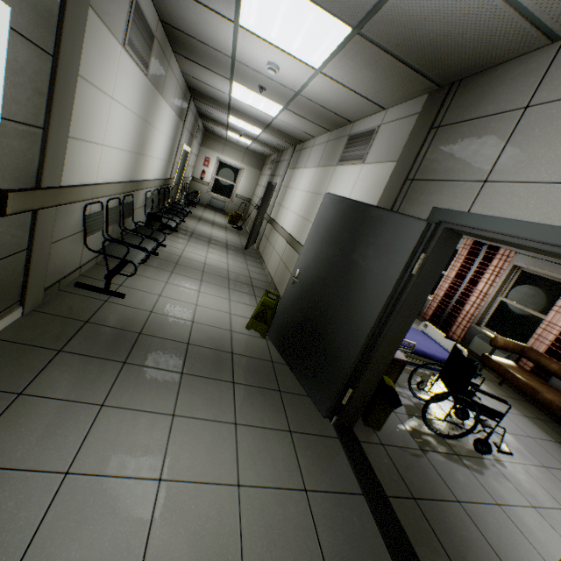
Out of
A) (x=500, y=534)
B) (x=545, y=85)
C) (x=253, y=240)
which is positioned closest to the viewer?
(x=545, y=85)

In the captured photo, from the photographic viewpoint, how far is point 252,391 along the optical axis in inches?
109

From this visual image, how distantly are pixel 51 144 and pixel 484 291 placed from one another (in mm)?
8149

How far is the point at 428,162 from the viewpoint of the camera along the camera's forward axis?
2561 mm

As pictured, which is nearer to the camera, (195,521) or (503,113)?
(195,521)

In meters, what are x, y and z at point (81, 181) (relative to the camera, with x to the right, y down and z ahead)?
(-2.07, -1.04, 2.92)

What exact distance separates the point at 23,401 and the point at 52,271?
153 cm

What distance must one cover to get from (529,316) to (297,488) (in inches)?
259

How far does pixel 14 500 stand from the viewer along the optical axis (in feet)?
4.53

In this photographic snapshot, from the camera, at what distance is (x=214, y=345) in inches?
127

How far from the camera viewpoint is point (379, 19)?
7.01 ft

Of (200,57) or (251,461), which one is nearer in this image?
(251,461)

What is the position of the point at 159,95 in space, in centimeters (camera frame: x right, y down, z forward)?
(-199, -303, 460)

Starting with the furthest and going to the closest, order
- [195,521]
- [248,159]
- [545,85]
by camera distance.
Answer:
[248,159] > [545,85] > [195,521]

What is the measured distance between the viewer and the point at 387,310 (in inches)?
95.6

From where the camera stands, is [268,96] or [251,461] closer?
[251,461]

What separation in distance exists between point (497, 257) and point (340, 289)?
19.7ft

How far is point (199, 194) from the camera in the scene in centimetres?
1320

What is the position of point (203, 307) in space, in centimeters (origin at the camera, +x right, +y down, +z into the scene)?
(-110, 38, 402)

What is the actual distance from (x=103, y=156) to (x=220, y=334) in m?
2.50

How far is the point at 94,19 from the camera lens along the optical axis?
230 centimetres

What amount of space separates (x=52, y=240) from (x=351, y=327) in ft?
9.61

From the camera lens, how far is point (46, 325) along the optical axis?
254cm
